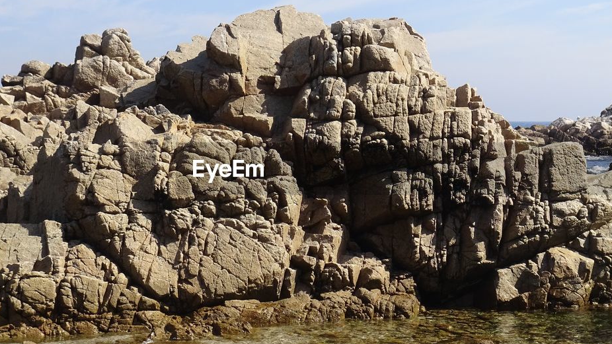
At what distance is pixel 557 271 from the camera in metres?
24.5

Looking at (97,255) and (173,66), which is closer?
(97,255)

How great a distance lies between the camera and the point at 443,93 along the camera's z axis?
2554 centimetres

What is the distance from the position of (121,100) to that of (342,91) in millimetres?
10236

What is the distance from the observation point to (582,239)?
2525 cm

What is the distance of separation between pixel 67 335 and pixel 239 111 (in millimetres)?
9158

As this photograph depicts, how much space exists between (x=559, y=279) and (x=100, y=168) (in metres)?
14.1

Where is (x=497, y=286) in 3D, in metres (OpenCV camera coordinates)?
(5.81, 3.46, 24.23)

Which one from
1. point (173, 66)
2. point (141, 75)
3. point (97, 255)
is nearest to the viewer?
point (97, 255)

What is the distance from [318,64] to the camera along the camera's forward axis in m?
26.0

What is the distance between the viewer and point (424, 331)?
21925mm

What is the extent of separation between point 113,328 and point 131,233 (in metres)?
2.66

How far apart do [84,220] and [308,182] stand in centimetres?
697

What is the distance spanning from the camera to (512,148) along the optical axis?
25.9 meters

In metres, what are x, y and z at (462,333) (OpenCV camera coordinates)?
(4.22, 4.37, 21.65)

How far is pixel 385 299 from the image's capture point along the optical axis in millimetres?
23762

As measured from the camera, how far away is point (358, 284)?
2407 cm

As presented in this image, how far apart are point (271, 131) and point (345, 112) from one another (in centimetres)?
256

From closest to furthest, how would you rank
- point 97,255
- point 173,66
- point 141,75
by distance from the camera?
point 97,255 → point 173,66 → point 141,75

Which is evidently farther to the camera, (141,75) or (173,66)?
(141,75)

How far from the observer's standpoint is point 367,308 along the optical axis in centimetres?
2339

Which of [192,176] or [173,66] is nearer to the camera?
[192,176]

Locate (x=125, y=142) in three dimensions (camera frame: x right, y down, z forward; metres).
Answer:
(-5.24, -0.87, 23.26)
